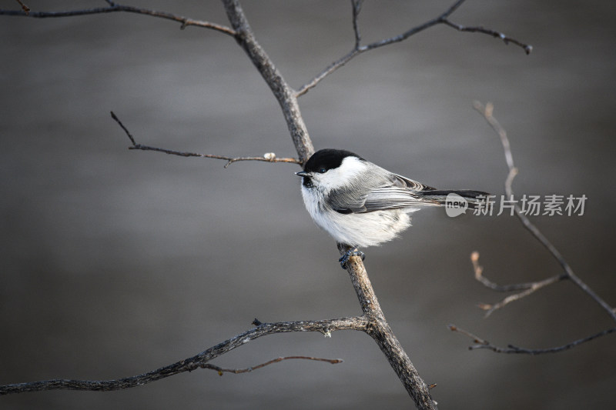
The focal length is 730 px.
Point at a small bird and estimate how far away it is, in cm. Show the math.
Position in the image: (365, 198)
Edges: (302, 191), (483, 201)
Span in pixels = √((483 - 302)² + (201 - 191)²) = 181 px
True span ≈ 11.3 cm
Depth = focal length × true span / span in pixels = 730 × 11.3 / 181 = 45.6 cm
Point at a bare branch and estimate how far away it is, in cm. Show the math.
Position in the image: (195, 155)
Edges: (112, 118), (300, 164)
Span in pixels = √((300 - 112)² + (164 - 118)²) = 194 px
True span ≈ 11.0 cm
Depth = focal length × true span / span in pixels = 730 × 11.0 / 194 = 41.4 cm
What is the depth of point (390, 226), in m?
0.462
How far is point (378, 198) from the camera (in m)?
0.458
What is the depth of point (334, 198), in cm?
45.2
